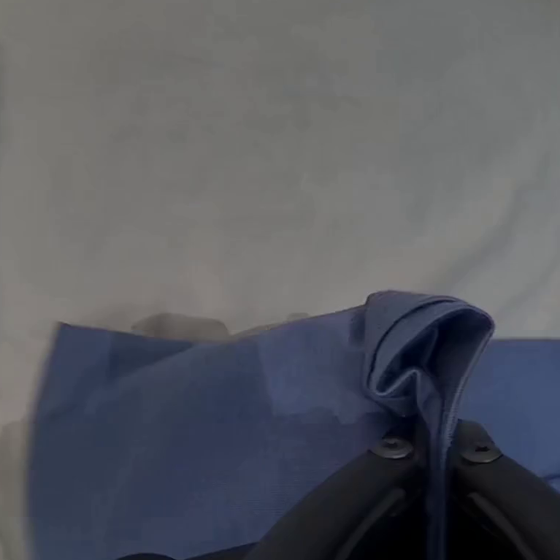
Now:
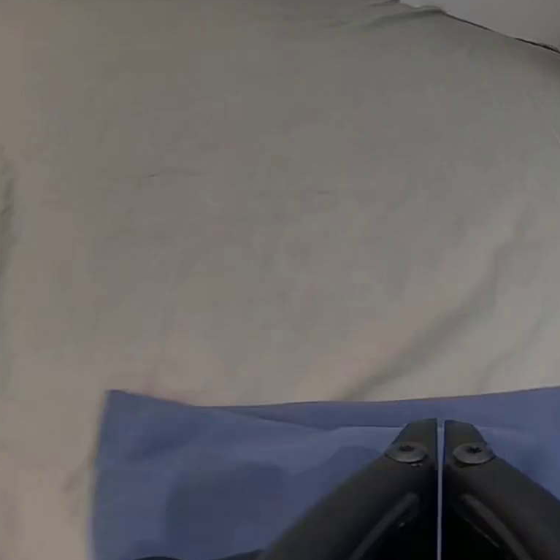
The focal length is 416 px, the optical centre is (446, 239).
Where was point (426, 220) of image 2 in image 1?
[452, 141]
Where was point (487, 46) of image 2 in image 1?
out of view
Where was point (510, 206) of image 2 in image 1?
[533, 138]
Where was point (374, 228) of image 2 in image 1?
[400, 143]
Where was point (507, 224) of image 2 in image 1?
[528, 158]
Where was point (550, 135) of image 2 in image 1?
out of view
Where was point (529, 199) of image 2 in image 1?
[551, 134]
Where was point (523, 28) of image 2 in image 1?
out of view
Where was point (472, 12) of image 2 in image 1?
out of view
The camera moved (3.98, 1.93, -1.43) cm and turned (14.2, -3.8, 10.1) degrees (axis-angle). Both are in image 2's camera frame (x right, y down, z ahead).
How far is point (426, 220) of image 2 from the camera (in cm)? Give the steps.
In image 1: (452, 141)
Lens distortion: small
Without the rotation = (452, 141) rotated by (-14.2, 3.8, -10.1) degrees = (471, 243)
Disparity in x = 471 − 426 = 45 px
Pixels from centre = 471 − 446 = 25 px
Depth = (focal length × move right − pixels from centre × move ahead) ÷ disparity = (416 × 3.98 − 25 × (-1.43)) ÷ 45 = (1655.68 − (-35.75)) ÷ 45 = 1691.43 ÷ 45 = 37.6 cm
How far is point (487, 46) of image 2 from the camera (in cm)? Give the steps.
In image 1: out of view, so can't triangulate
Depth ≈ 104.6 cm
